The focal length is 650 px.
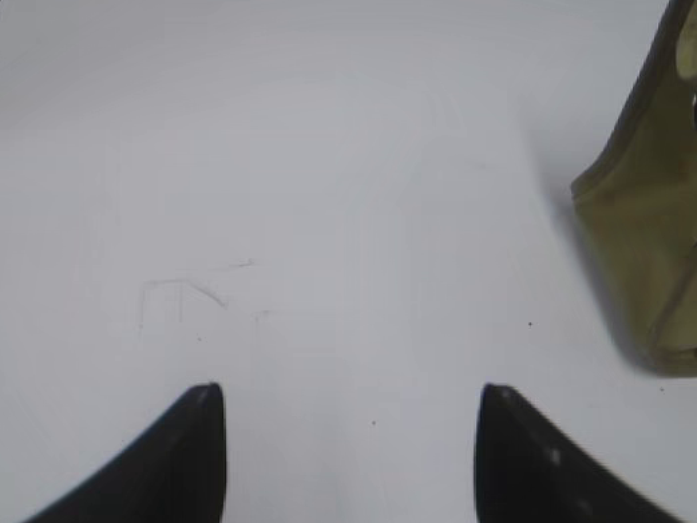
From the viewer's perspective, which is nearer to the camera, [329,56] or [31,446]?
[31,446]

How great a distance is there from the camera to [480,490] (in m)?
0.12

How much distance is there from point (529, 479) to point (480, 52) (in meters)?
0.58

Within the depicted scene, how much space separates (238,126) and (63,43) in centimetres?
22.6

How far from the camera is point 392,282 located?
43.0 centimetres

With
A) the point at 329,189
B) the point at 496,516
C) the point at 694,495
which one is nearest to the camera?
the point at 496,516

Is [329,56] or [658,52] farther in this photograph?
[329,56]

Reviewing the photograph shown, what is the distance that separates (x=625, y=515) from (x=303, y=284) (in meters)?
0.36

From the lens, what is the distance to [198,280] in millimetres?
431

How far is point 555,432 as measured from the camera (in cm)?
9.8

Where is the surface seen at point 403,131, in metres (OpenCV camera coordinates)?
(0.045, -0.107, 0.539)

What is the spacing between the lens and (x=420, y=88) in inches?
22.89

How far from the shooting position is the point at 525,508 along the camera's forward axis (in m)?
0.09

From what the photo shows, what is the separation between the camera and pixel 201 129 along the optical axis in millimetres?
541

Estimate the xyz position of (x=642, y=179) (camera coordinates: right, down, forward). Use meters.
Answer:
(0.173, -0.048, 0.390)

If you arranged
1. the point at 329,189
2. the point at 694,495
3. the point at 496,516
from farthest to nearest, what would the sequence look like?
1. the point at 329,189
2. the point at 694,495
3. the point at 496,516

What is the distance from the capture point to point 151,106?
1.843 feet

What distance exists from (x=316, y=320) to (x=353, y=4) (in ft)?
1.35

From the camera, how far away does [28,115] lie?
553mm

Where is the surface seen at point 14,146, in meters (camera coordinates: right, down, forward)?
(-0.267, -0.092, 0.525)

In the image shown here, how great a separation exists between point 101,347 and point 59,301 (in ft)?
0.16

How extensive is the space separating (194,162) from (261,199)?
71mm

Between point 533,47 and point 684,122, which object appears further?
point 533,47
